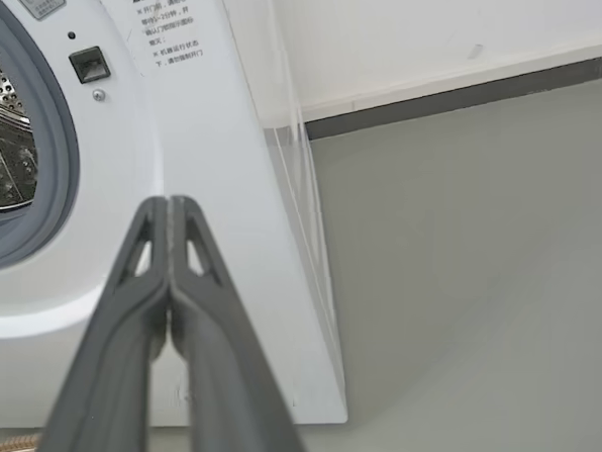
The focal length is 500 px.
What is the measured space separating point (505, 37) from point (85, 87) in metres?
0.803

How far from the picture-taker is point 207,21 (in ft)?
0.887

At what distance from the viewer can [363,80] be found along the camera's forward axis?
0.958 metres

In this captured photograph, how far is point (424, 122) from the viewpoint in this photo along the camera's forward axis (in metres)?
0.998

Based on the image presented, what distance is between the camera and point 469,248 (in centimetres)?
77.0

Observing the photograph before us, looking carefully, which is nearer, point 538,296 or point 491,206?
point 538,296

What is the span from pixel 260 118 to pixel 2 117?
2.127 feet

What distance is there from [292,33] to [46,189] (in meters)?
0.634

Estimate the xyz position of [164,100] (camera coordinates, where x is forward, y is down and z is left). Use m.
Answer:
(0.301, -0.079, 0.085)

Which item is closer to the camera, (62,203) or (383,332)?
(62,203)

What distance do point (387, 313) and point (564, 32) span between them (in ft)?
1.876

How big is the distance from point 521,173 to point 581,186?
77 mm

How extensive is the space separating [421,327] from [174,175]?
0.448 metres

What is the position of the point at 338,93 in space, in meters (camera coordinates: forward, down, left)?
(0.973, -0.251, -0.068)

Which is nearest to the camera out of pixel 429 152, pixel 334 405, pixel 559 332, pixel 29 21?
pixel 29 21

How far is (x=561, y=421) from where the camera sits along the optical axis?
0.587 metres

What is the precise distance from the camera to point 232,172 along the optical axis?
344 millimetres

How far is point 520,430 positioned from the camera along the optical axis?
1.921ft

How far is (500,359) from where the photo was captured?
2.118 feet

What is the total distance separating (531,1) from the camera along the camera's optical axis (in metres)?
0.878

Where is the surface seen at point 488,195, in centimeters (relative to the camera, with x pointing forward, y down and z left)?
(83.6, -4.8, -26.9)

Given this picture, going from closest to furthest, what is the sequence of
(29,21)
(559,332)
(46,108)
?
(29,21) < (46,108) < (559,332)

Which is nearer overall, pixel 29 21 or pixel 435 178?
pixel 29 21
